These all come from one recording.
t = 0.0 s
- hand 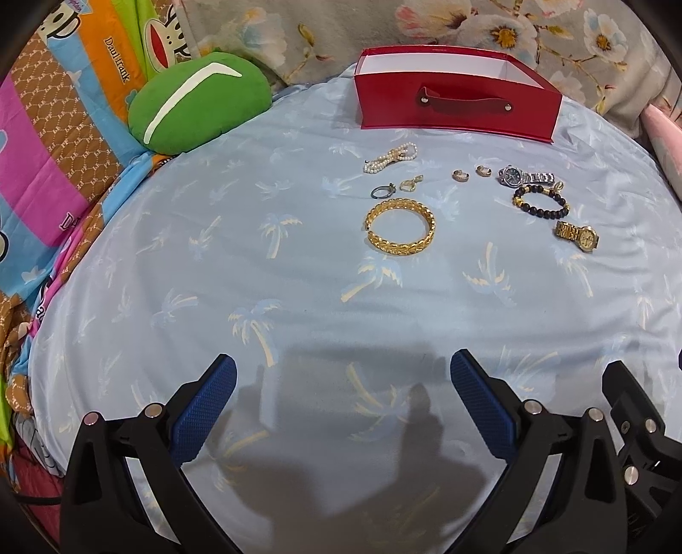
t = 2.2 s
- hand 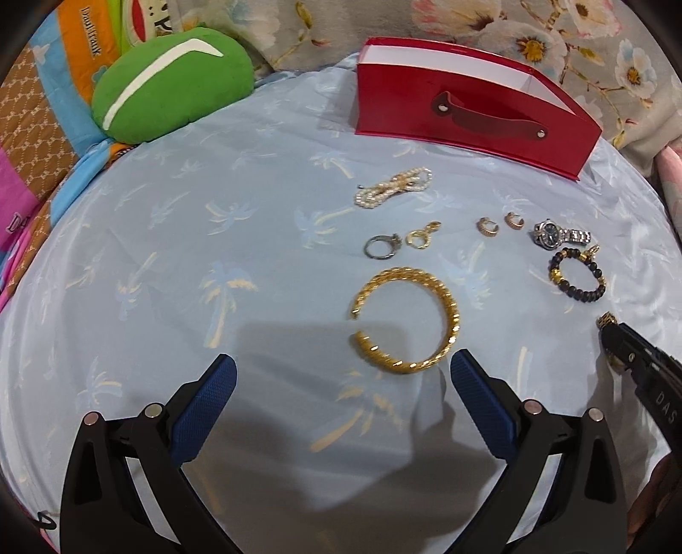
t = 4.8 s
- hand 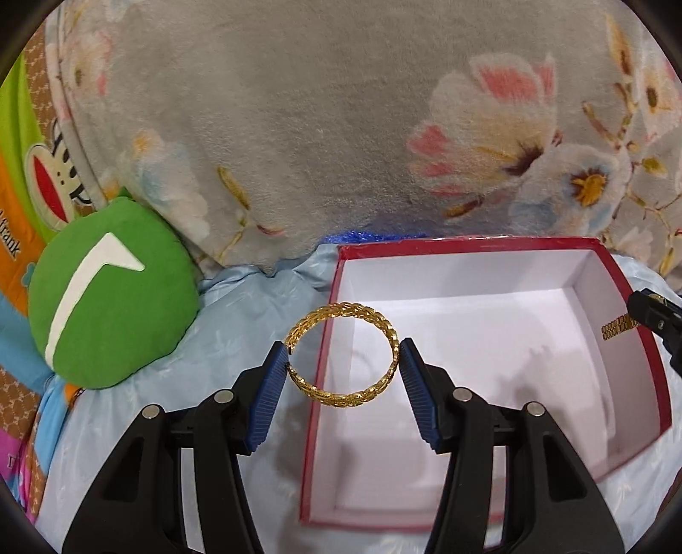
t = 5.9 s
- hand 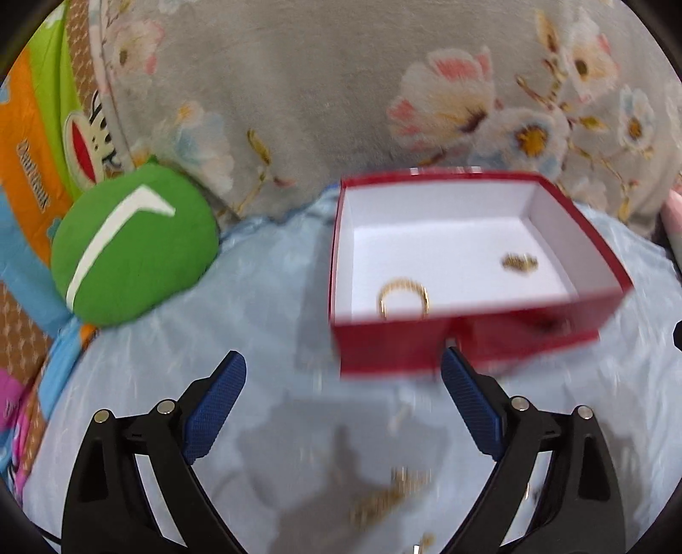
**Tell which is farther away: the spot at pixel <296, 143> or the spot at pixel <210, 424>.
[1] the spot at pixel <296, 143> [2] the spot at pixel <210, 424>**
[1] the spot at pixel <296, 143>

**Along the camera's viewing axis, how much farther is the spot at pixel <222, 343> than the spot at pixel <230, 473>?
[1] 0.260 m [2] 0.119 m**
[2] 0.119 m

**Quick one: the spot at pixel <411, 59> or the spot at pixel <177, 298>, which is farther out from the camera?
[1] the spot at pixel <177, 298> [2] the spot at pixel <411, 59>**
[1] the spot at pixel <177, 298>

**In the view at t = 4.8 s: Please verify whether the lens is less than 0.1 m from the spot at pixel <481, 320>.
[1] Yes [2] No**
[2] No

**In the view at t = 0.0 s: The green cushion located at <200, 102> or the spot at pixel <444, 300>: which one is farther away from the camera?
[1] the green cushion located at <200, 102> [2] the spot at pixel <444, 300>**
[1] the green cushion located at <200, 102>

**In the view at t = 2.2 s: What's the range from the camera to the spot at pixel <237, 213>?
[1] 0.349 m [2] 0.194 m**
[2] 0.194 m

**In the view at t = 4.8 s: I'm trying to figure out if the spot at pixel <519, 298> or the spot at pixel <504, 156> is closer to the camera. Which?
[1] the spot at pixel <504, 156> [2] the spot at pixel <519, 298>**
[1] the spot at pixel <504, 156>

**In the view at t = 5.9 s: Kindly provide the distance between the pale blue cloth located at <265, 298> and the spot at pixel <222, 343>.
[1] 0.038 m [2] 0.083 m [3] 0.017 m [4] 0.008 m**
[2] 0.083 m

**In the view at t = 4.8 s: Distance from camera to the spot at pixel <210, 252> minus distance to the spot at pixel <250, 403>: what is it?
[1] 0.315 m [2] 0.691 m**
[1] 0.315 m

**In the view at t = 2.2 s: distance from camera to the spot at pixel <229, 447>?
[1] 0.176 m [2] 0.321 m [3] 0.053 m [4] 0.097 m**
[4] 0.097 m

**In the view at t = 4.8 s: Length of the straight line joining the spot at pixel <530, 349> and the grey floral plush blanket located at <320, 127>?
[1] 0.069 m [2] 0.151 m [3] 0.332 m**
[3] 0.332 m

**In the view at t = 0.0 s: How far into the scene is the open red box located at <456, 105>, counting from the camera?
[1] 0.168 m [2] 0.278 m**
[2] 0.278 m

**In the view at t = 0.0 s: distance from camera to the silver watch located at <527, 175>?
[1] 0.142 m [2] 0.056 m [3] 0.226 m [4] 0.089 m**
[3] 0.226 m

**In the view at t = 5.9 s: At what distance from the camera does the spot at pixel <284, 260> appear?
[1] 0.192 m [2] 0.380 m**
[2] 0.380 m

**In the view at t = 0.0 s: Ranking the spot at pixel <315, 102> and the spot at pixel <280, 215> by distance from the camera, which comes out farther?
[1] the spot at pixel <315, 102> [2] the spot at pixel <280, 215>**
[1] the spot at pixel <315, 102>

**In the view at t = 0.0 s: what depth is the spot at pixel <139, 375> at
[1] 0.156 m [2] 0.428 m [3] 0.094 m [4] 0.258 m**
[1] 0.156 m

